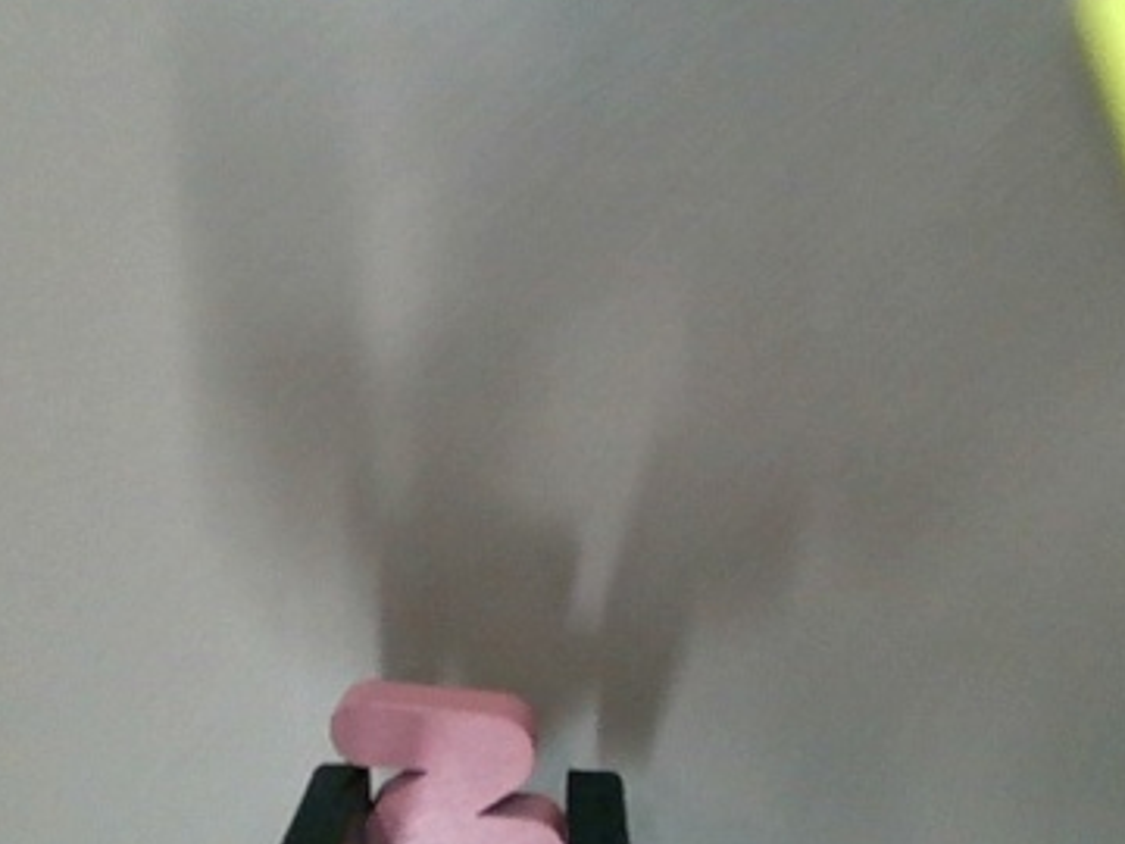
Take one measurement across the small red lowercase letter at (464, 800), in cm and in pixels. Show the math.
Real span ≈ 2.1 cm
Edges: (369, 833), (526, 780)
Span in the image = √((526 - 369)² + (833 - 780)²) = 166 px
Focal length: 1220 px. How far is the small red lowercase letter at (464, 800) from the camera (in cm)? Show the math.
Distance from the camera = focal length · real span / span in the image = 1220 · 2.1 / 166 = 15.4 cm
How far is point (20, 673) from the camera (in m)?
0.186
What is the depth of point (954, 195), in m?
0.158
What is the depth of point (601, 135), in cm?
16.2
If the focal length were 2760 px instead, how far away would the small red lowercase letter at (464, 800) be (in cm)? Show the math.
Distance from the camera = focal length · real span / span in the image = 2760 · 2.1 / 166 = 34.9 cm
